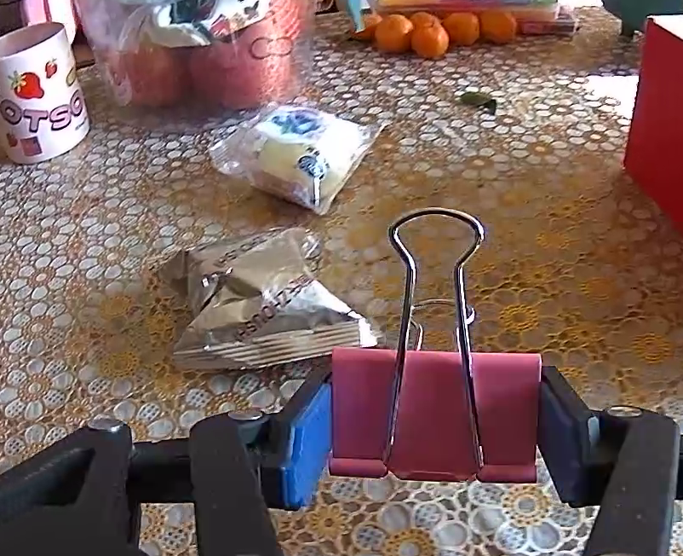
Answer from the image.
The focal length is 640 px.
1. Check which of the mug at (33, 96) and the spot at (633, 228) is farther from the camera.
mug at (33, 96)
2. camera to the silver packet at (263, 297) longer than camera to the pink clip at (435, 414)? Yes or no?
yes
3. Which is closer to where the photo was taken from, the white roll at (297, 156) or the spot at (209, 391)?
spot at (209, 391)
4. How much is the distance from the spot at (158, 160) to the silver packet at (263, 297) in centimetres? Leave out the unit.
21.9
5. Given the table at (16, 345) and the spot at (141, 169), return the one closer to the camera.
table at (16, 345)
6. How far does the camera sit from the spot at (158, 160) in centimetres? Leave out the unit.
45.7
